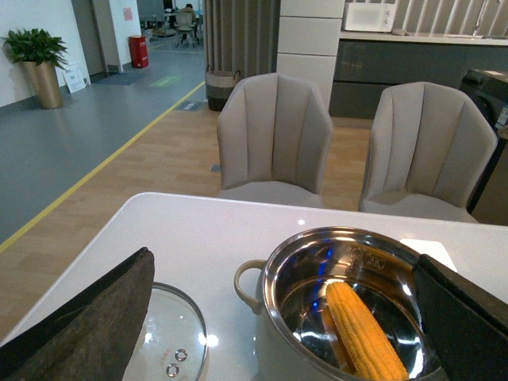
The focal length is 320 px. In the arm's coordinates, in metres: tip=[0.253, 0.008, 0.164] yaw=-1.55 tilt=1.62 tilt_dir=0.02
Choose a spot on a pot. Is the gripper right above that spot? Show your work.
Pot: pixel (317, 317)
Where the gripper would land: below the image
Gap right in the image ≈ 0.093 m
Gap up in the image ≈ 0.243 m
Image right, in the arm's axes = (cos(yaw), sin(yaw)) = (cos(-1.55), sin(-1.55)) = (0.021, -1.000)
Image up, in the arm's axes = (-sin(yaw), cos(yaw)) = (1.000, 0.021)
Move = gap right × image right + gap up × image up = 0.093 × (0.021, -1.000) + 0.243 × (1.000, 0.021) = (0.245, -0.088) m
Goal = tip + move = (0.253, 0.008) + (0.245, -0.088) = (0.498, -0.080) m
Distance to move = √(0.245² + (-0.088)²) = 0.260 m
Lined up (within 0.02 m)? 0.260 ≥ 0.02, so no
